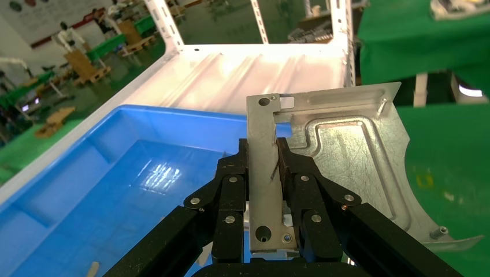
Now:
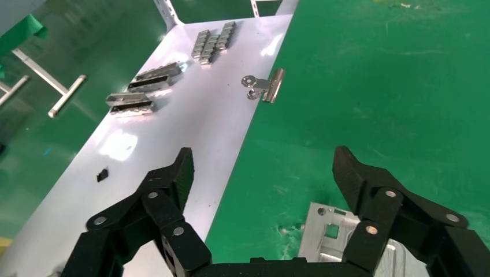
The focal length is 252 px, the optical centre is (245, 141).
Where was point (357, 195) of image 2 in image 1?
on the gripper
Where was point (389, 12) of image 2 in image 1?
[461, 208]
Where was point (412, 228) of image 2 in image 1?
on the gripper
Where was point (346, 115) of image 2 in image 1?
out of view
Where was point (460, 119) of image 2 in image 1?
out of view
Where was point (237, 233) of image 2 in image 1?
out of view
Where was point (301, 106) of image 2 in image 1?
out of view
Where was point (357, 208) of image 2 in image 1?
on the gripper
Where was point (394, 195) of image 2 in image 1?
on the gripper
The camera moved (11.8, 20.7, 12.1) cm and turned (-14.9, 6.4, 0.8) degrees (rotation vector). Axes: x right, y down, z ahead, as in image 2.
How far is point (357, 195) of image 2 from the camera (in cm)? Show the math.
In image 1: it moves with the camera, so can't triangulate
Depth by eye ≈ 12.6 cm
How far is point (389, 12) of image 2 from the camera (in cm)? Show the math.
In image 1: (461, 208)
Lens distortion: small
With the camera's turn undone = (461, 208) rotated by (14.9, -6.4, -0.8) degrees = (411, 136)
Disparity in y = 136 − 12 = 124 px
Pixels from centre = 136 − 141 = -5 px
Depth = (focal length × move down − pixels from centre × move ahead) ÷ disparity = (252 × 20.7 − (-5) × 12.1) ÷ 124 = (5216.4 − (-60.5)) ÷ 124 = 5276.9 ÷ 124 = 42.6 cm
